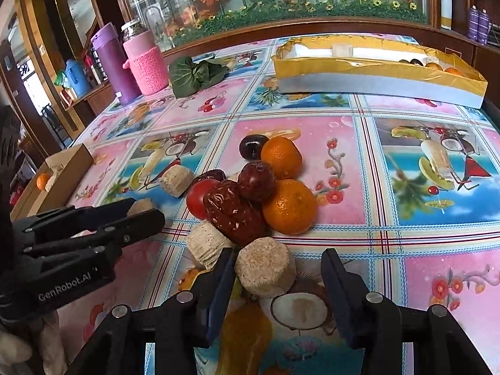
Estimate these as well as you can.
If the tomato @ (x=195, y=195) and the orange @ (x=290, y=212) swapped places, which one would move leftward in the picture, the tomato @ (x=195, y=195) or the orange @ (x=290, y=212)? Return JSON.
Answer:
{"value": "the orange"}
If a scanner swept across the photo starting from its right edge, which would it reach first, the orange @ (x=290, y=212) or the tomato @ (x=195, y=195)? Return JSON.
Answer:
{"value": "the orange"}
